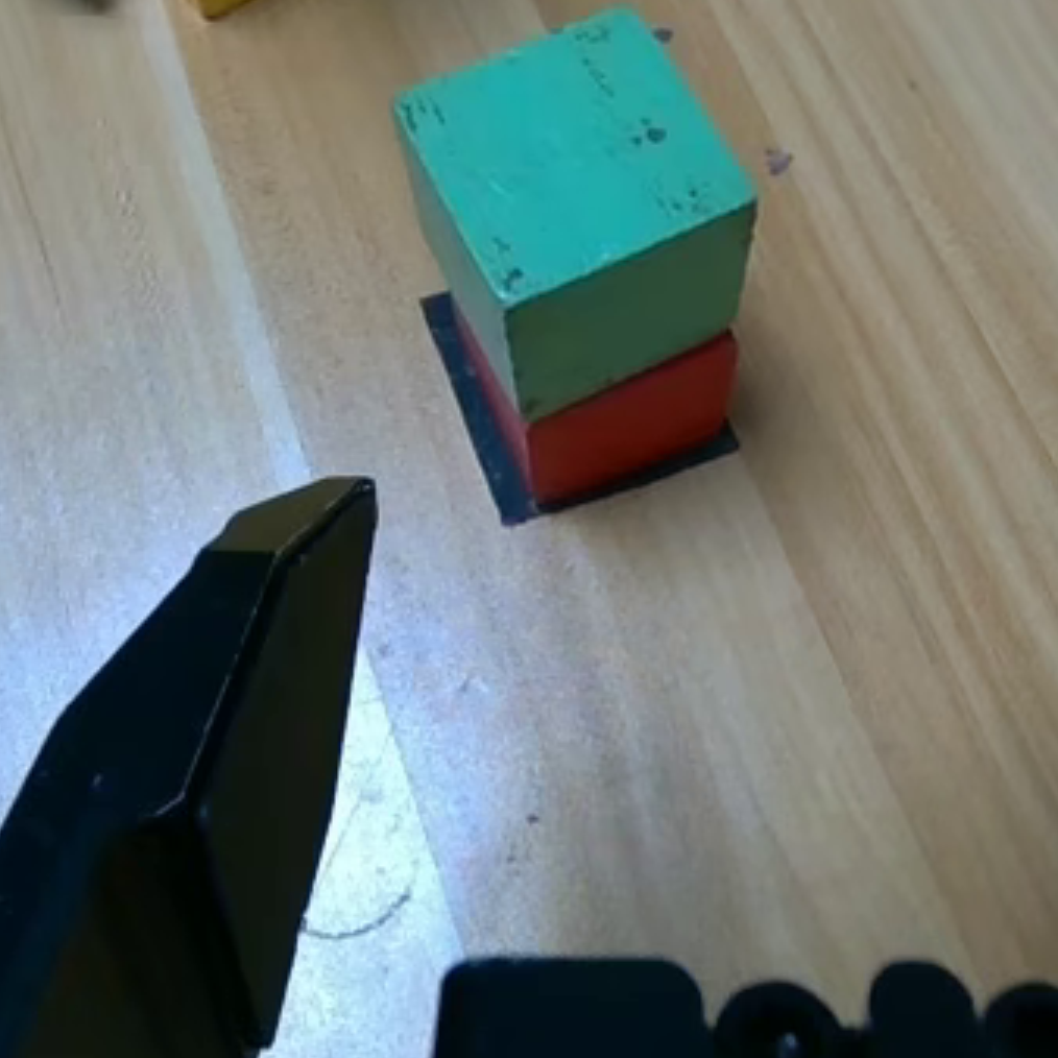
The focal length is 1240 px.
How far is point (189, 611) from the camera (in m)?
0.096
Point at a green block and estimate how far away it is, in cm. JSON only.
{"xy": [586, 201], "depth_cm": 17.7}
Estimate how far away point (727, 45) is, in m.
0.290
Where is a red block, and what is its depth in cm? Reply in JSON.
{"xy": [662, 411], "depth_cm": 22.5}
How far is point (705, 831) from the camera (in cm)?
21.7
